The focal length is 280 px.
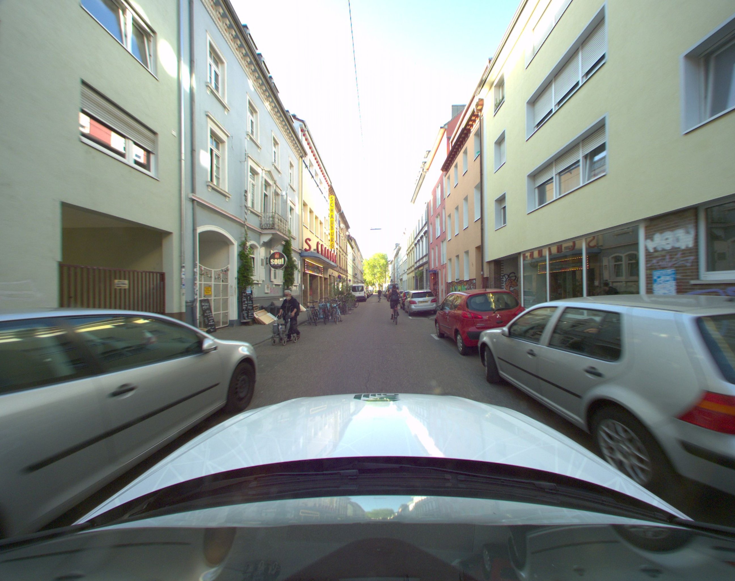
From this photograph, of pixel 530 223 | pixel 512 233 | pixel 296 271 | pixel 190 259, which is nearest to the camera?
pixel 190 259

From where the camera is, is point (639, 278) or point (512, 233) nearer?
point (639, 278)

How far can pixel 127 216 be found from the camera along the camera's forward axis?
6.69 m

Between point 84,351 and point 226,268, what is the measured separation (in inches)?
417

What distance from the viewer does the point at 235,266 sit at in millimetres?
11797

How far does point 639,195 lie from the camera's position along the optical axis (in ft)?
19.5

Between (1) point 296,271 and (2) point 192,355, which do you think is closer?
(2) point 192,355

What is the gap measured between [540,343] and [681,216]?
4.91 m

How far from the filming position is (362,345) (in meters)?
7.57

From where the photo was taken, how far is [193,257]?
905 cm

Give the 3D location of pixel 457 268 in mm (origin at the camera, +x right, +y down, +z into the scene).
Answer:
(6129, -1462, 19830)

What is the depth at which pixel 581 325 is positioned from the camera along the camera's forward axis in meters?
2.74

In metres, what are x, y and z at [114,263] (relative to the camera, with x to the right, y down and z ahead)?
(-7.96, -0.78, 8.48)

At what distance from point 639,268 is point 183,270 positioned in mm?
11996

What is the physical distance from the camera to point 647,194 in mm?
5760

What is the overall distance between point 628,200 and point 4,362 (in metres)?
9.51

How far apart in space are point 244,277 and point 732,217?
624 inches

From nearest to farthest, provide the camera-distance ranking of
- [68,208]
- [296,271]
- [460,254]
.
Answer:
[68,208], [460,254], [296,271]

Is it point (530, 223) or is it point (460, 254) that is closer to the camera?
point (530, 223)

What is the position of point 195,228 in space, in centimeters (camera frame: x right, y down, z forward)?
(-583, -197, 905)

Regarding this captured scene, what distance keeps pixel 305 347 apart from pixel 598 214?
8.39 m

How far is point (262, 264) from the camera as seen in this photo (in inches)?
566

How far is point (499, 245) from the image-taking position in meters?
12.7
